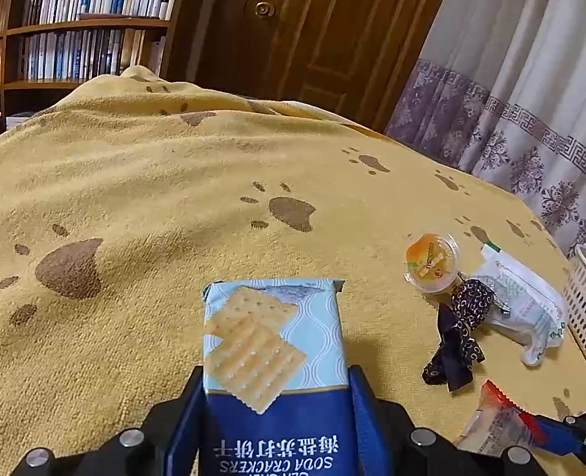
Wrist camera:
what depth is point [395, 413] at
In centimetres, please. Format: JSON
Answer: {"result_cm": 8.5}
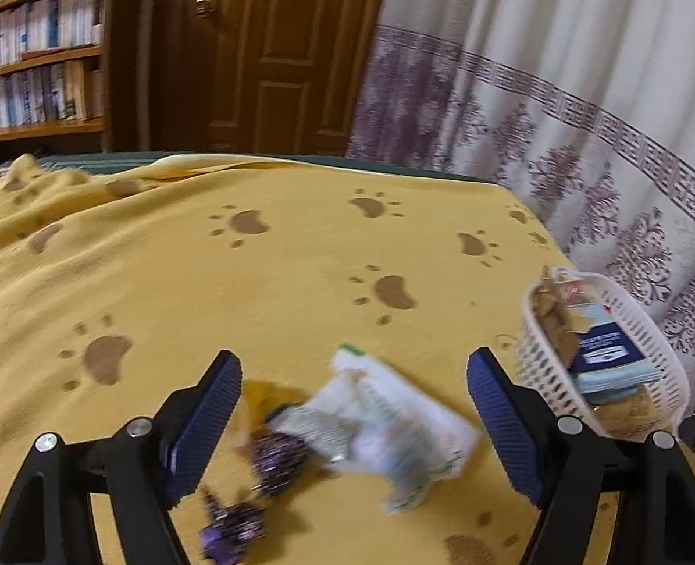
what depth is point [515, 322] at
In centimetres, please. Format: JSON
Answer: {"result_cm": 32.6}
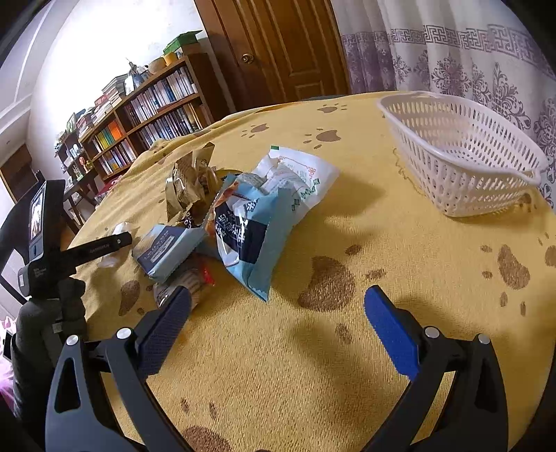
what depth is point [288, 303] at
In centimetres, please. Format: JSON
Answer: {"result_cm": 14.2}
